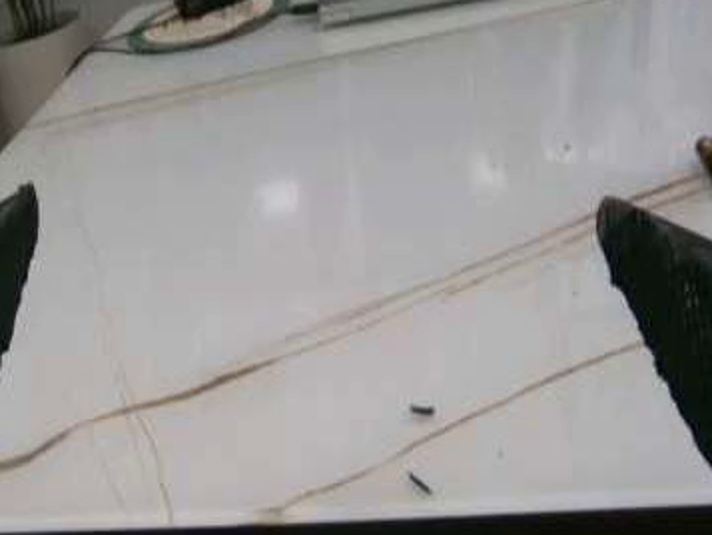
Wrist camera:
### Camera-to-tabletop located at column 413, row 218 range?
A: 41.0cm B: 20.2cm
A

### Camera-to-point column 108, row 412 range?
A: 112.5cm B: 31.0cm C: 73.2cm D: 47.7cm
B

### Camera-to-point column 44, row 376 range?
A: 33.1cm B: 101.2cm C: 57.9cm
A

### Camera-to-point column 134, row 142 range?
A: 118.6cm B: 37.2cm C: 54.7cm D: 80.6cm
C

### Camera-to-point column 12, row 56 range?
A: 212.6cm B: 148.6cm
A

### Camera-to-point column 501, row 308 range?
A: 235.4cm B: 33.9cm C: 64.7cm D: 123.4cm
B

### How far would I have to move to get from the tabletop located at column 413, row 218 to point column 134, row 142 in a straight line?
A: 27.5cm B: 42.5cm
A

### Give the depth of point column 80, row 178 relative to the camera.
A: 51.0cm B: 104.7cm
A

